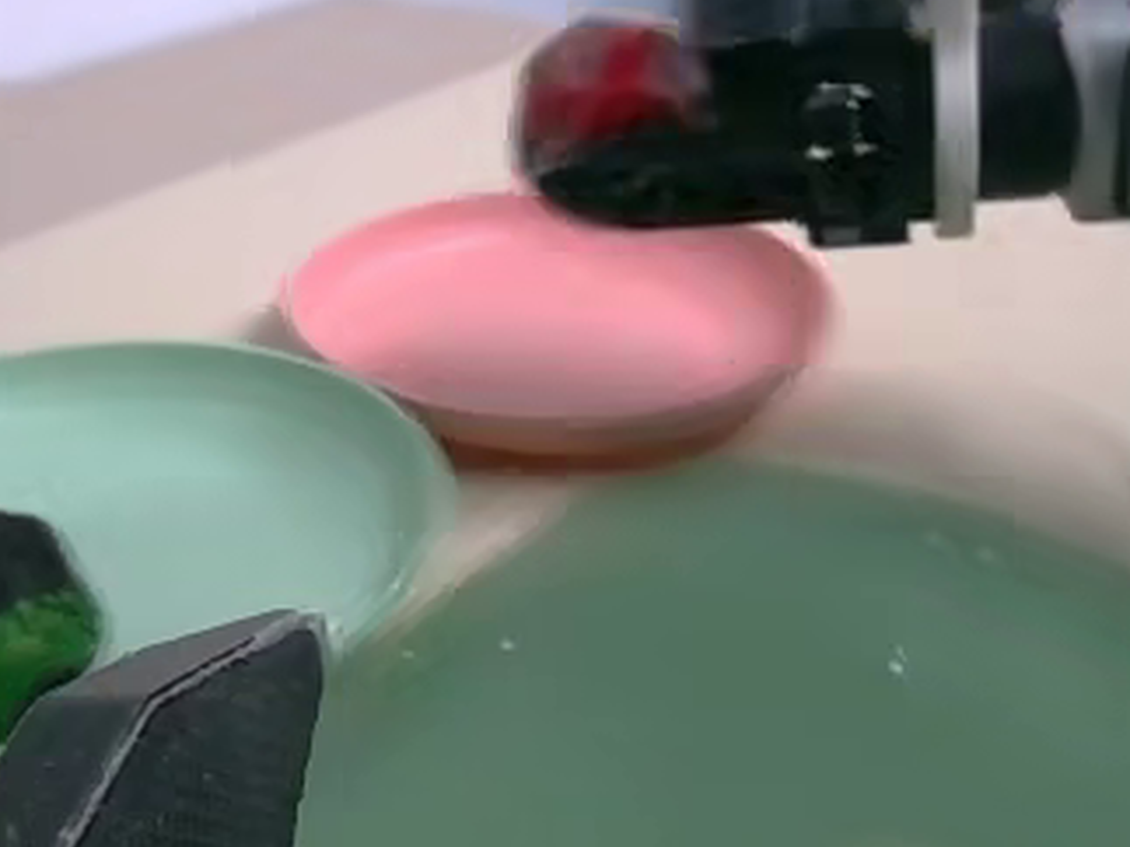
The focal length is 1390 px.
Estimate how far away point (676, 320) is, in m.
0.52
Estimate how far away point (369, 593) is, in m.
0.35
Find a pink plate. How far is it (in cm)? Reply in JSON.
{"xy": [533, 330], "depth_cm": 50.4}
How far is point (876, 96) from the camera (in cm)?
35.2
